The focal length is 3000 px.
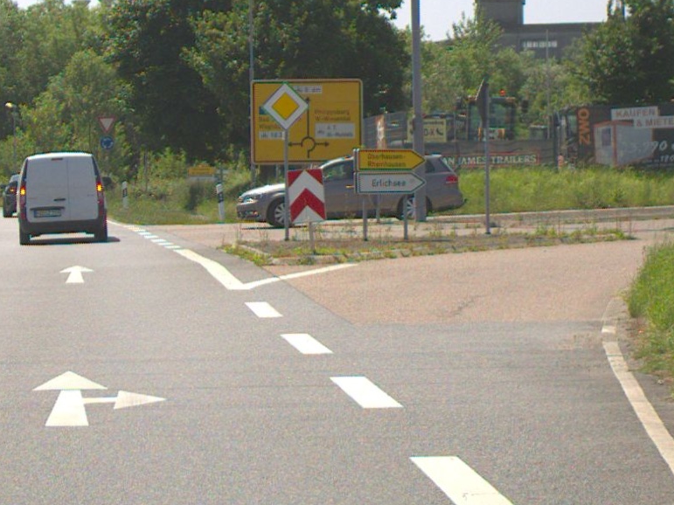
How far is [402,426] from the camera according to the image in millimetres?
17338

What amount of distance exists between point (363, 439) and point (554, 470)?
74.9 inches

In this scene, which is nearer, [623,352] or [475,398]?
[475,398]

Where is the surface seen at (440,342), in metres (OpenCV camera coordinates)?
(0.86, 0.75, 25.14)

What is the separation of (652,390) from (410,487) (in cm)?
563

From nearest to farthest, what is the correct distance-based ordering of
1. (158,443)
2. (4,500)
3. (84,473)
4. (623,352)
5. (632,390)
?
(4,500) < (84,473) < (158,443) < (632,390) < (623,352)

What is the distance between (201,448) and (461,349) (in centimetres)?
817

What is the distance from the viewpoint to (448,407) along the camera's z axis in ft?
60.7

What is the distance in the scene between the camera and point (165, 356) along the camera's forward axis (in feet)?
78.9

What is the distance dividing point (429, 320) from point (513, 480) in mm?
13906

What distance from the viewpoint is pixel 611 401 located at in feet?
61.7

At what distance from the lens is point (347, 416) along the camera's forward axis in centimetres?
1805

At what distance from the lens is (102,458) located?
1560cm

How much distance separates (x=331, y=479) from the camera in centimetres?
1457

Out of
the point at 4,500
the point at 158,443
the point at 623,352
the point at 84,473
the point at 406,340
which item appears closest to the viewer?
the point at 4,500

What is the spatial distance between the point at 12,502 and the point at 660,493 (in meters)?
2.99

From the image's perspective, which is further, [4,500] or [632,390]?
[632,390]

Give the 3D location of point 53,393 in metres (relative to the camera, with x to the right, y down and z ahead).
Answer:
(-1.91, 0.95, 20.12)

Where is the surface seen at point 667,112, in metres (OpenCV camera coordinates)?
(8.53, -3.62, 77.97)

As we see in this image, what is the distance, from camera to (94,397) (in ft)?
63.5

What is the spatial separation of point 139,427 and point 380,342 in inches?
319

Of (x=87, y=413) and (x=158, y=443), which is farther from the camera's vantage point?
(x=87, y=413)

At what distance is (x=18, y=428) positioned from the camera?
17.3 meters
